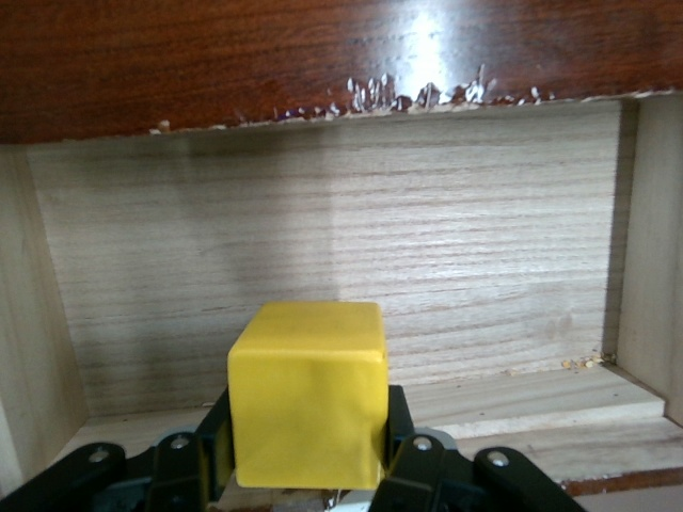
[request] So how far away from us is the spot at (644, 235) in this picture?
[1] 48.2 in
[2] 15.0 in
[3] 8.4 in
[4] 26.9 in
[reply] 3
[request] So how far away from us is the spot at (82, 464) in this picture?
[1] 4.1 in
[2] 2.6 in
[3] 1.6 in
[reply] 1
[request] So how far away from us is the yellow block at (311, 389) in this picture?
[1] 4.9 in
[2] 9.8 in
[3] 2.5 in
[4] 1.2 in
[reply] 1
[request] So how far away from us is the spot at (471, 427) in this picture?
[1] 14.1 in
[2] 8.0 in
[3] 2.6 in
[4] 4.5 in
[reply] 2
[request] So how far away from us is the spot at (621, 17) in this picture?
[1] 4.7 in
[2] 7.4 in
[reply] 1
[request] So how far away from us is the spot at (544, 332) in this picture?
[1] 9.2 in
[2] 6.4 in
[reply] 1
